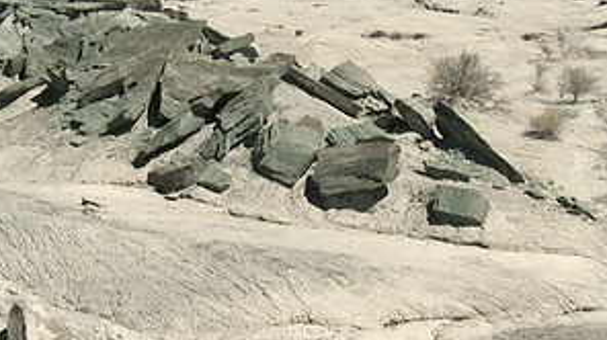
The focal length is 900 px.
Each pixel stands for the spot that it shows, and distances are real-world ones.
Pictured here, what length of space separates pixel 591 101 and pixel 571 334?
1203 centimetres

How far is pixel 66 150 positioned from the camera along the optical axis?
43.2 ft

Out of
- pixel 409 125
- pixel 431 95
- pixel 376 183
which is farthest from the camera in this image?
pixel 431 95

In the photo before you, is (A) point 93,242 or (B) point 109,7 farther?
(B) point 109,7

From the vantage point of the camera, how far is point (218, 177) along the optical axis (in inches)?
447

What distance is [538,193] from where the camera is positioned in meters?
11.7

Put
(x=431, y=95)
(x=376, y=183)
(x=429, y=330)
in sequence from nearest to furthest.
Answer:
(x=429, y=330) < (x=376, y=183) < (x=431, y=95)

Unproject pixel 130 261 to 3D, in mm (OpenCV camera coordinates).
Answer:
(-1715, 902, 8826)

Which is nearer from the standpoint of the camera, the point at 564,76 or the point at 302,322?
the point at 302,322

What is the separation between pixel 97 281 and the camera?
853cm

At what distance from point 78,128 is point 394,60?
9.90m

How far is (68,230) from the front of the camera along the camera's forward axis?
30.0 ft

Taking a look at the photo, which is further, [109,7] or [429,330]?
[109,7]

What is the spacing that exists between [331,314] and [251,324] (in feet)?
2.49

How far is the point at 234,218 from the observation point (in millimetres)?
10597

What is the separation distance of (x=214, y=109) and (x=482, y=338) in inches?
229

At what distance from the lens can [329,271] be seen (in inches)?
351

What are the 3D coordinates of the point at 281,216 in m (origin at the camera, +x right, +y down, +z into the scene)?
(-0.27, 0.55, 10.81)

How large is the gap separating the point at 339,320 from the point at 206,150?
4279mm

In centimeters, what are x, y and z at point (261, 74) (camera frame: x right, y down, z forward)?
(-63, -142, 1341)

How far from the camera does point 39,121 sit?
14.2 m

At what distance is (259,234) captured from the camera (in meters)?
9.77

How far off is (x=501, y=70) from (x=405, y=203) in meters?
11.6
